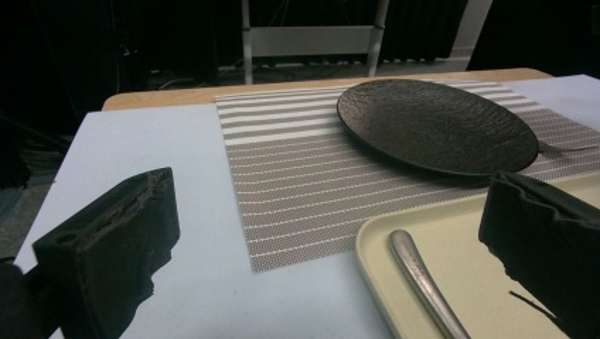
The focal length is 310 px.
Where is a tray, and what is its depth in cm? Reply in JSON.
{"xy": [473, 283], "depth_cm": 19.7}
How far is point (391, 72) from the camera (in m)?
2.272
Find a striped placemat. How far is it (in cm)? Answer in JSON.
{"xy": [316, 184], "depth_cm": 27.0}
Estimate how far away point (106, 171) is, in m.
0.268
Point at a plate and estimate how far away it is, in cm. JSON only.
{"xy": [430, 123], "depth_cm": 35.3}
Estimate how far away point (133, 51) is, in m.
1.575
